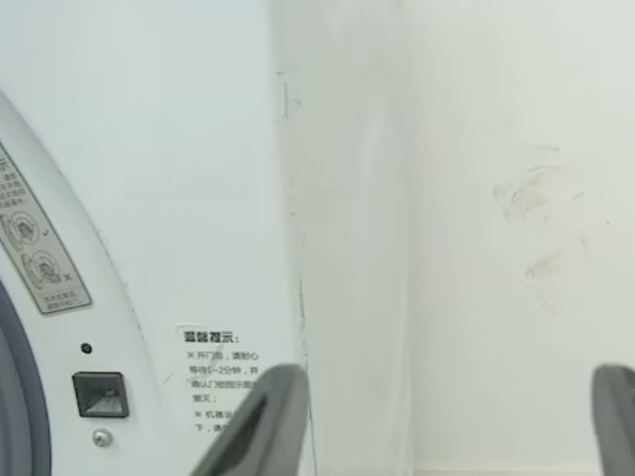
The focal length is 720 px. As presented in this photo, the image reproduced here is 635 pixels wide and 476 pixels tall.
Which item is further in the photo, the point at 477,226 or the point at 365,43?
the point at 477,226

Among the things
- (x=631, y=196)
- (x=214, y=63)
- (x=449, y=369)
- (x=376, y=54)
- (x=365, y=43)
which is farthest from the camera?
(x=449, y=369)

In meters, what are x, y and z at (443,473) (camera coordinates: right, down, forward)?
(0.175, 0.331, 0.982)

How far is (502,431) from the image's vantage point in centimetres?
94.7

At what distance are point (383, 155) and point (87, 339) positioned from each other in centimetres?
29.5

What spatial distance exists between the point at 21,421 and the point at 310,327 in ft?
0.494

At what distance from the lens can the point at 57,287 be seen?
335 mm

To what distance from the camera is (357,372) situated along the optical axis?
429 millimetres

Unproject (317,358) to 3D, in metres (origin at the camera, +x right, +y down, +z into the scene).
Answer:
(0.000, 0.052, 0.318)

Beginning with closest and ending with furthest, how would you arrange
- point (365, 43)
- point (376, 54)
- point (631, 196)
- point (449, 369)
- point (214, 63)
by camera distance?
1. point (214, 63)
2. point (365, 43)
3. point (376, 54)
4. point (631, 196)
5. point (449, 369)

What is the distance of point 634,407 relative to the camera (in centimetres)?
9.5

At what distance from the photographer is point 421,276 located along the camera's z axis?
36.40 inches

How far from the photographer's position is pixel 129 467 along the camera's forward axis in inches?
13.78

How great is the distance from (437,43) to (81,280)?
0.628 m

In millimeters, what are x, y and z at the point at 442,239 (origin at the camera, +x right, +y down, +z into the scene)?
(156, 0, 909)

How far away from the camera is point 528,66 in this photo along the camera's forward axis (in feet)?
2.760

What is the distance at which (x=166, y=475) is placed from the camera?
0.337 metres

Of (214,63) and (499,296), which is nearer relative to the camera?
(214,63)

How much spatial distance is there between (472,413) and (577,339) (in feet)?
0.576

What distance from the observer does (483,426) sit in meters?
0.953

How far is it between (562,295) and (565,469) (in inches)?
10.09

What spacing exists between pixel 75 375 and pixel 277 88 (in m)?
0.163
